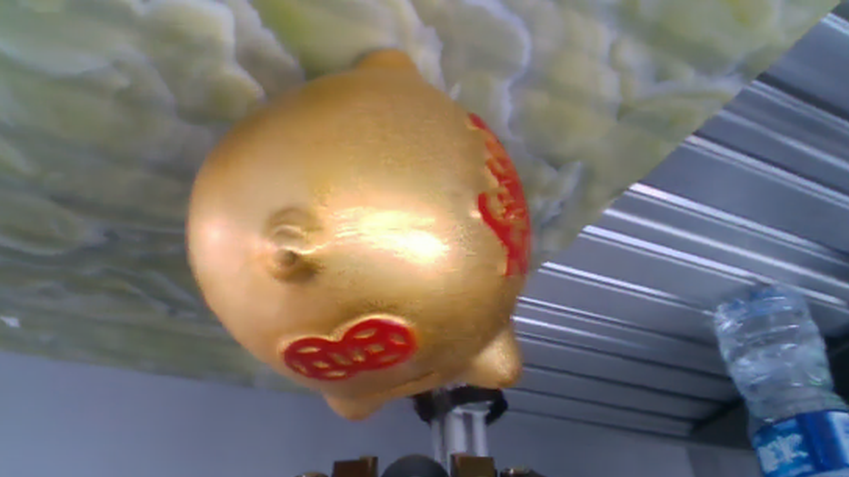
- will need to grip the piggy bank at 357,229, how wide is it
- ~0.125 m
- What is the depth value of the piggy bank at 357,229?
- ~0.228 m
